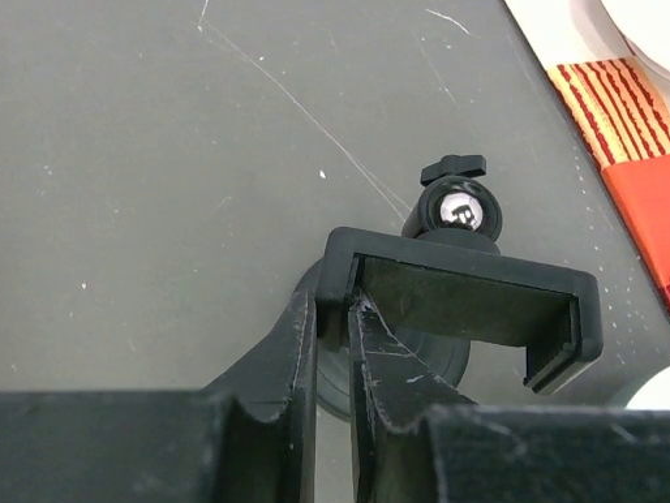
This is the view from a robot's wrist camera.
Query: From the viewpoint of this shot, is point <201, 283> under 50 centimetres away? Reply YES or NO.
Result: YES
Query: Range to point <188, 5>? Use cm.
Result: approx. 39.1 centimetres
Query: Range to point <168, 239>? Use cm.
Result: approx. 32.7 centimetres
Query: How far does the camera sit from point <77, 97>? Use cm.
Result: approx. 35.4 centimetres
